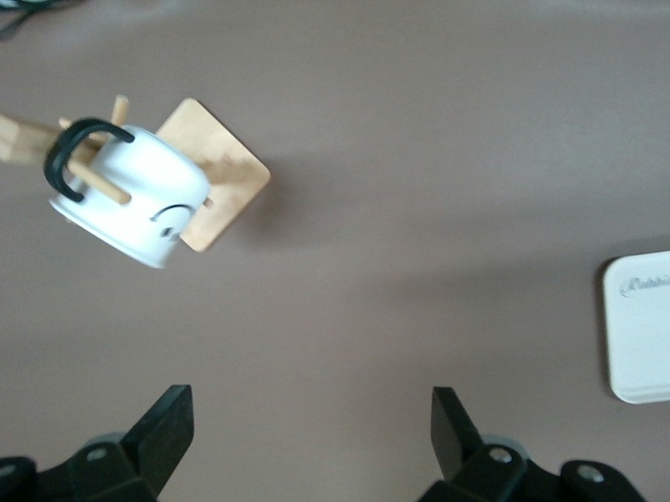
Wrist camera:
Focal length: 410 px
How far in front of the tool tip does the black handle at [57, 159] sit along the approach axis, ignoring sideways offset in millimeters? Answer: 115
How far must I translate sideways so my jaws align with the black handle at [57, 159] in millimeters? Answer: left by 178
